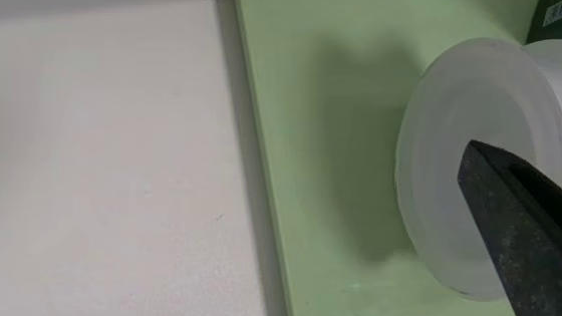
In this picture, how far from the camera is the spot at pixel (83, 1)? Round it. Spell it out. Thirty centimetres
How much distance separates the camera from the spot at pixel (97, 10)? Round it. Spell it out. Thirty centimetres
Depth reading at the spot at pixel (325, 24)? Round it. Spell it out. Thirty-three centimetres
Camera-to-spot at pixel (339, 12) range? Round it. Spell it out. Thirty-four centimetres
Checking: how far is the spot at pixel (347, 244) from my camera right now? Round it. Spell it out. Thirty-two centimetres
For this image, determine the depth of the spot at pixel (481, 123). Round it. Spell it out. Twenty-eight centimetres
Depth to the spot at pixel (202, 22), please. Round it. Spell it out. Thirty-one centimetres
